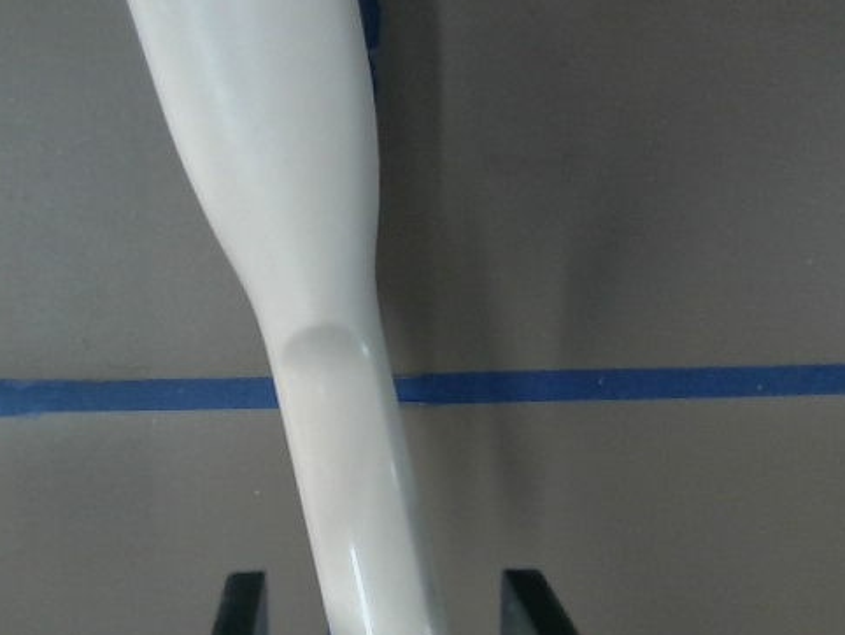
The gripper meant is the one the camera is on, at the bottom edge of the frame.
Aligning the claw with the white brush seen at (x=269, y=165) in the gripper's frame takes 22 mm left and 88 mm up.
The distance from the camera to the white brush seen at (x=269, y=165) comes out to 139 mm.
